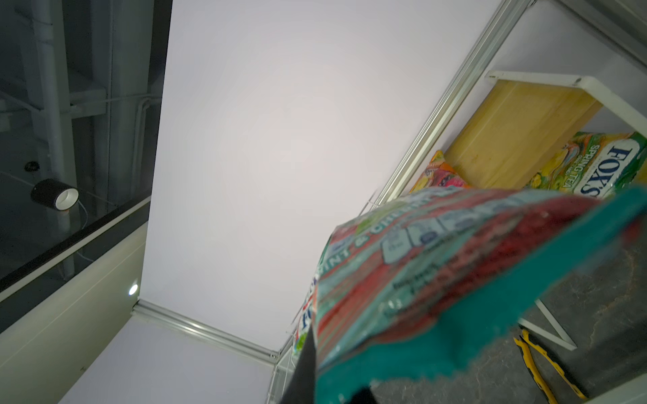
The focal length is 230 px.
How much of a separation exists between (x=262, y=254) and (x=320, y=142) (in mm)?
371

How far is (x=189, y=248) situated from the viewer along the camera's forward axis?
0.703 m

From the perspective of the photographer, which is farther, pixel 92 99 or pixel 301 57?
pixel 92 99

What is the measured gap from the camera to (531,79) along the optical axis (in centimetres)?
31.0

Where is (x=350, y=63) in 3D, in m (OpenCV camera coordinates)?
(0.045, -0.238, 0.439)

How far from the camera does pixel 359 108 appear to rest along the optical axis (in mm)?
471

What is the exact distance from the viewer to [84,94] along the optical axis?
1.756 m

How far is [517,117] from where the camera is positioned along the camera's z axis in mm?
335

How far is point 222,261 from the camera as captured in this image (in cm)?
70.9

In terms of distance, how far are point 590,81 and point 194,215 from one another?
787mm

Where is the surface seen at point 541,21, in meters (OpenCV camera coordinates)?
(0.372, -0.282, 0.394)

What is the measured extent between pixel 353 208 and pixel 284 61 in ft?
1.121

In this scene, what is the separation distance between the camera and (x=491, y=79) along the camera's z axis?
0.416 metres

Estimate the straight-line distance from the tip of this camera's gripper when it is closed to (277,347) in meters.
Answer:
0.958

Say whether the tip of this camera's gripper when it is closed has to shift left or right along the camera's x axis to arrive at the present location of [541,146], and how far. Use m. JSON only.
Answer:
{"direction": "right", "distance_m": 0.267}

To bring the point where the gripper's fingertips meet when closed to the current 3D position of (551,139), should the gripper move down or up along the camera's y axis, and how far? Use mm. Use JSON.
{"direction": "up", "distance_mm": 113}

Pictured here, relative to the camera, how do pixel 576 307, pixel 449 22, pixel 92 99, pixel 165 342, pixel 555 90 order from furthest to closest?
pixel 92 99
pixel 165 342
pixel 576 307
pixel 449 22
pixel 555 90

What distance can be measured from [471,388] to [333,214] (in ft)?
1.734

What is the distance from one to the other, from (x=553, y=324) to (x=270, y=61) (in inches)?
29.98

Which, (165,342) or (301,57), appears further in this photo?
(165,342)

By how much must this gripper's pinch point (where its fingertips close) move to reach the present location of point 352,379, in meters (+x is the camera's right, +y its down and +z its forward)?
(0.008, -0.006, -0.036)

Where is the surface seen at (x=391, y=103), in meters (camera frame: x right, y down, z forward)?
(0.132, -0.174, 0.463)

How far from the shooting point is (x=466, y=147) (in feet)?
1.376

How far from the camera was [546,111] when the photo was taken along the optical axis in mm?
294

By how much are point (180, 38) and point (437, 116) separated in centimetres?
53.8

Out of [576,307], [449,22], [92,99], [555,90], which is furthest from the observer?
[92,99]

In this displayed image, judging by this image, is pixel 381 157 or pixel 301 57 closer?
pixel 301 57
